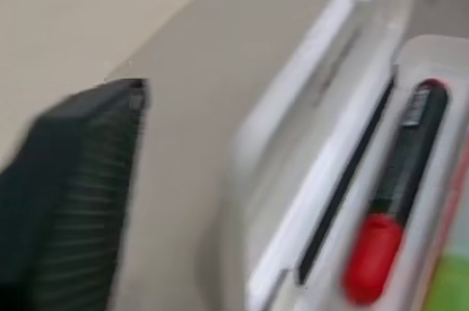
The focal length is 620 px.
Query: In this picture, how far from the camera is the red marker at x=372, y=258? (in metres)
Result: About 0.227m from the camera.
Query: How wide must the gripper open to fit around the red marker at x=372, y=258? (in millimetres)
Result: I'd estimate 15mm.
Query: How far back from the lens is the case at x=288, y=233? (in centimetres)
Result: It's about 23.1cm away.
